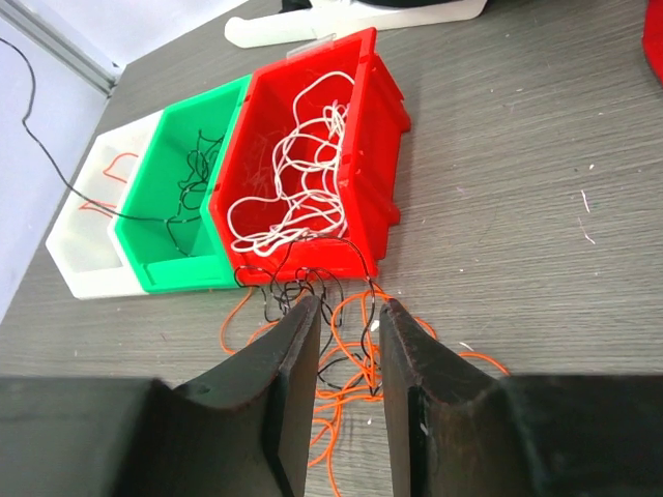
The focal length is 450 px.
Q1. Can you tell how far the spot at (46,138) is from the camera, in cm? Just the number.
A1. 80.2

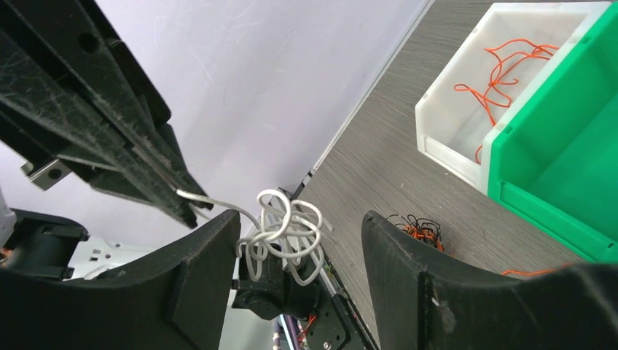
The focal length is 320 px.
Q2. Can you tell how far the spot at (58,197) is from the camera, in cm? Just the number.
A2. 62.0

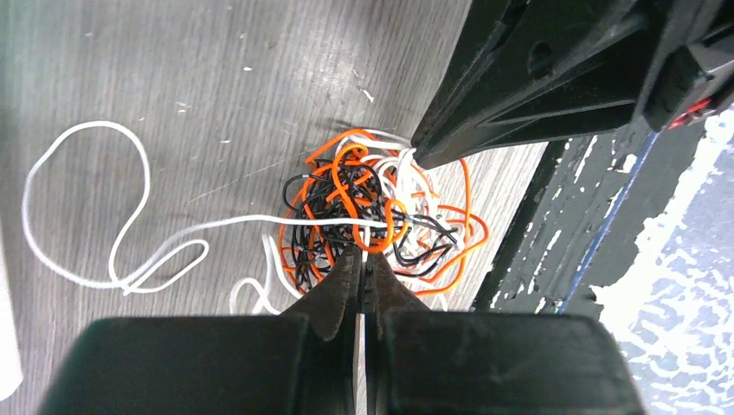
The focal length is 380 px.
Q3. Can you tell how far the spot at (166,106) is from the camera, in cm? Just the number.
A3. 16.4

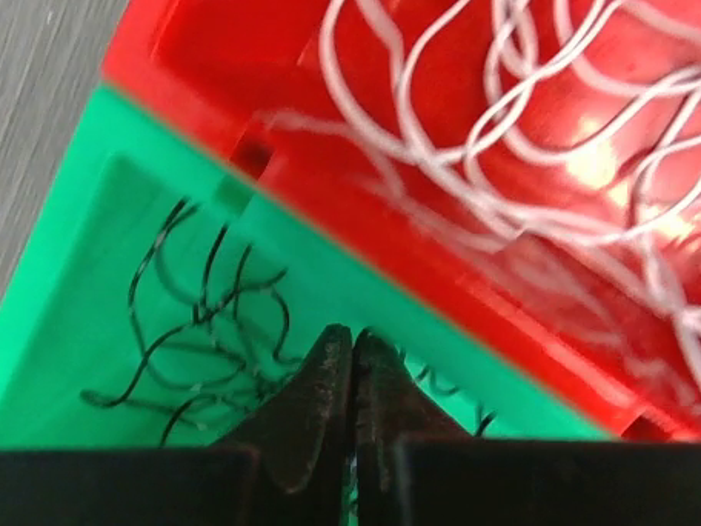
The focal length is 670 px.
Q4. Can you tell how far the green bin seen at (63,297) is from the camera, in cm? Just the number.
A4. 15.2

